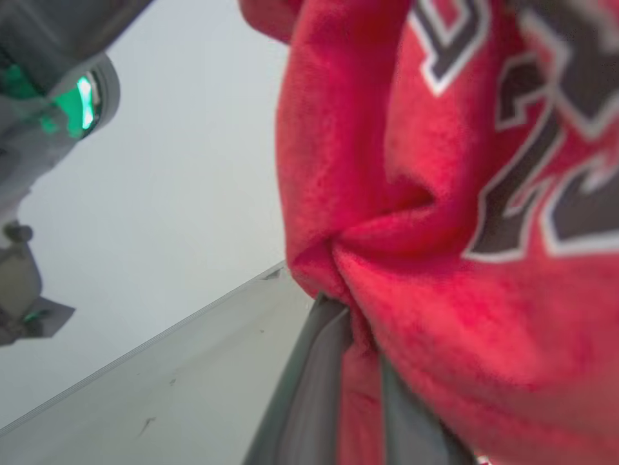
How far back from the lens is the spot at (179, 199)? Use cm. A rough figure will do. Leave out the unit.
68
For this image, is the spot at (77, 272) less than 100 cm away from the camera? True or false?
True.
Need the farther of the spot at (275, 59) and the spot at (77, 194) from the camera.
spot at (275, 59)
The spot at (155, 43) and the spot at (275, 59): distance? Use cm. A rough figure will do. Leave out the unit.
22
